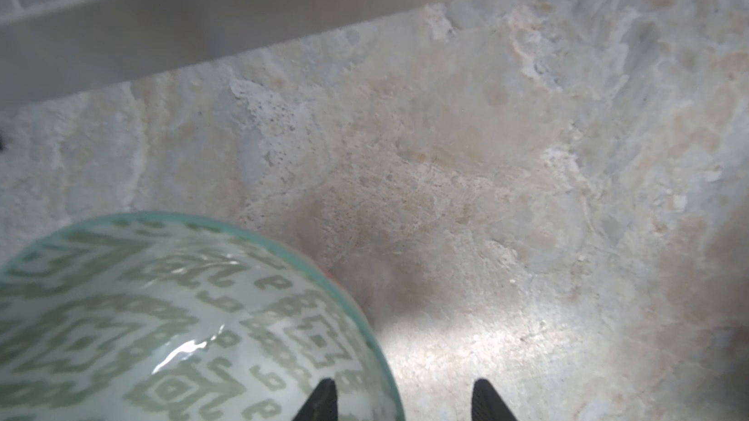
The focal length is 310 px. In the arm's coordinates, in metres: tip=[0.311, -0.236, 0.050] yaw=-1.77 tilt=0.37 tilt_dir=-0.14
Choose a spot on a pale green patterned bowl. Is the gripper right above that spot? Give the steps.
Pale green patterned bowl: pixel (163, 332)
Spot straight below the gripper: (406, 334)
Error right in the picture ≈ -0.092 m
Error up in the picture ≈ 0.008 m
Picture right, in the arm's axes = (cos(yaw), sin(yaw)) = (cos(-1.77), sin(-1.77)) = (-0.198, -0.980)
Picture up, in the arm's axes = (-sin(yaw), cos(yaw)) = (0.980, -0.198)
Move = error right · picture right + error up · picture up = -0.092 · (-0.198, -0.980) + 0.008 · (0.980, -0.198) = (0.026, 0.089) m
Goal = tip + move = (0.311, -0.236) + (0.026, 0.089) = (0.337, -0.147) m
Distance to move = √(0.026² + 0.089²) = 0.093 m
Lined up (within 0.02 m)? 0.093 ≥ 0.02, so no
